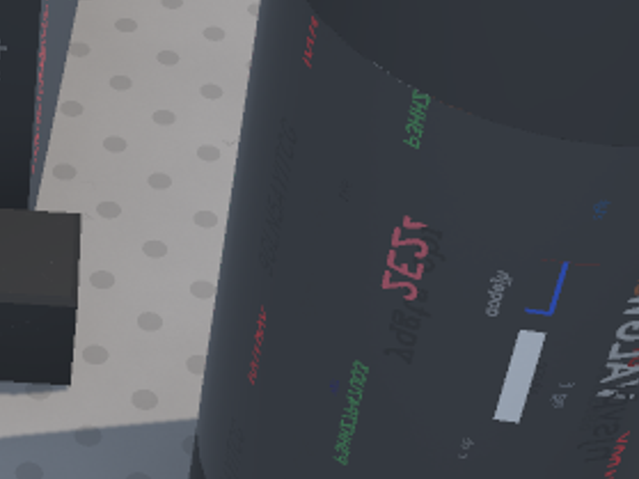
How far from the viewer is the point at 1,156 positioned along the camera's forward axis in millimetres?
449

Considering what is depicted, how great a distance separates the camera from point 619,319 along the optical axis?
0.311m

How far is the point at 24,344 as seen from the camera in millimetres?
436

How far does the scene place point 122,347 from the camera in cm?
45.7

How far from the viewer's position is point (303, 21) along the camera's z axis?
302mm

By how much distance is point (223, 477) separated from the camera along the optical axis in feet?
1.229

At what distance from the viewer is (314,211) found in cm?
31.7

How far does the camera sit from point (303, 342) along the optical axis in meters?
0.334

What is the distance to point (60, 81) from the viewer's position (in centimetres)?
50.9
